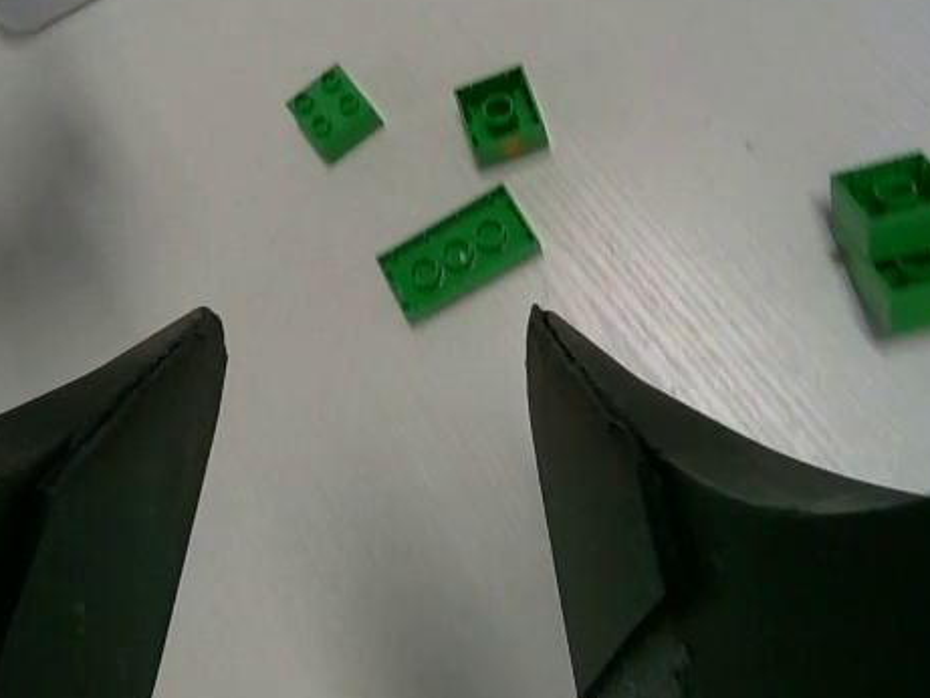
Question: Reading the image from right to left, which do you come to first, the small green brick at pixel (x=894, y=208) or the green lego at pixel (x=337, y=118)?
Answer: the small green brick

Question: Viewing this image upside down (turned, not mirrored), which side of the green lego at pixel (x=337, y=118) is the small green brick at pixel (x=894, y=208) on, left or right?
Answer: left

